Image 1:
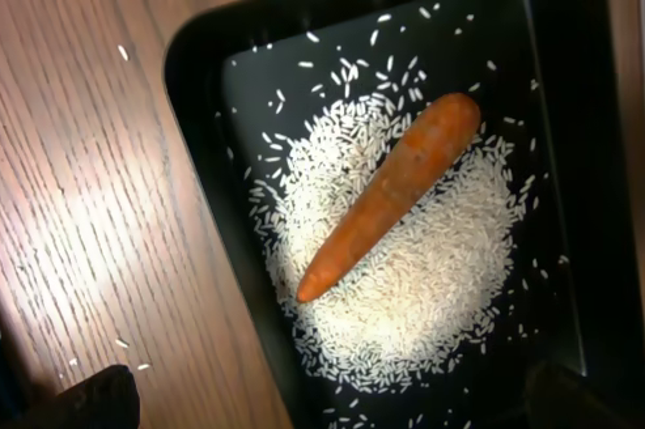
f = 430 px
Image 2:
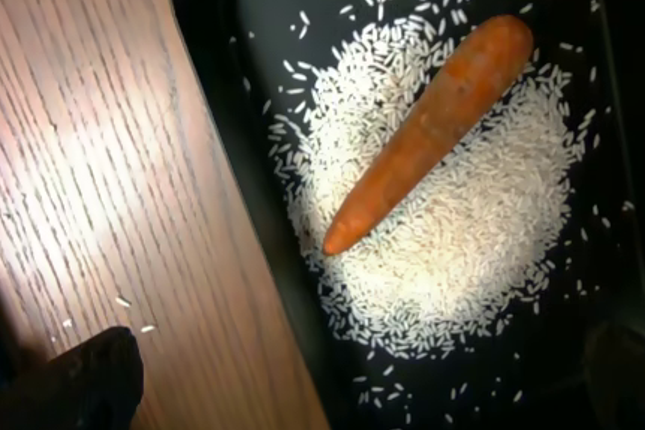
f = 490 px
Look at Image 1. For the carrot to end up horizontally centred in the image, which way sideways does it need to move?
left
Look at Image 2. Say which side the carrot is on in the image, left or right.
right
